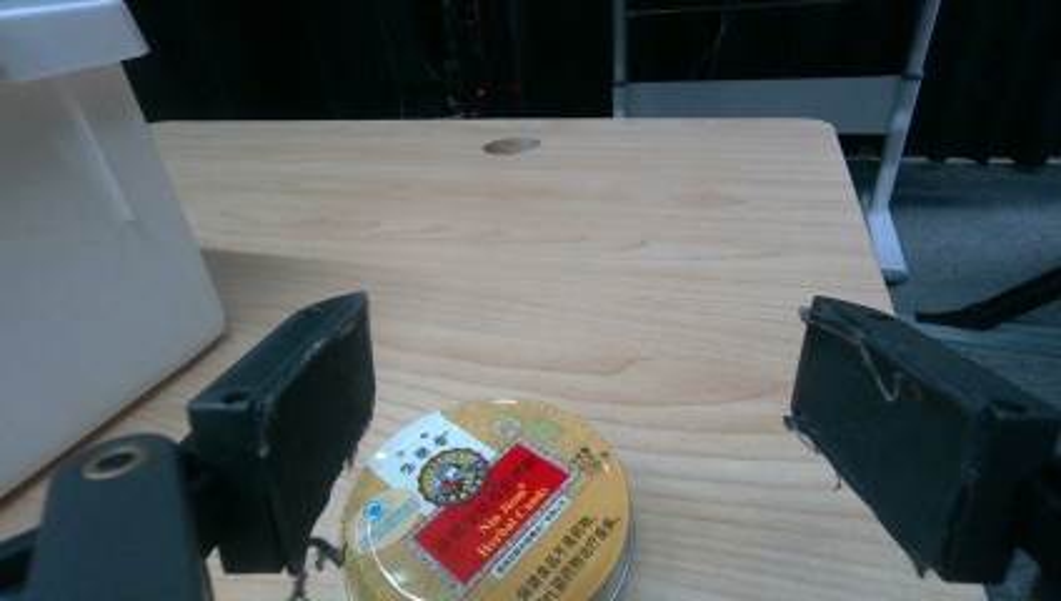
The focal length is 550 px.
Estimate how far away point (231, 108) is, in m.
2.116
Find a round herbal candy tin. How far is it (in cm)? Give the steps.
Pixel: (489, 514)
Opposite edges: (349, 500), (629, 500)
Apparent size = 629 - 349 = 280 px
True size ≈ 6.9 cm
Depth = focal length * true size / apparent size = 550 * 6.9 / 280 = 13.6 cm
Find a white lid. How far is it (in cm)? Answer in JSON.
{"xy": [63, 36], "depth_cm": 17.0}
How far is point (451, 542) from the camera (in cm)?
12.4
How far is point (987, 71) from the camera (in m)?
1.814
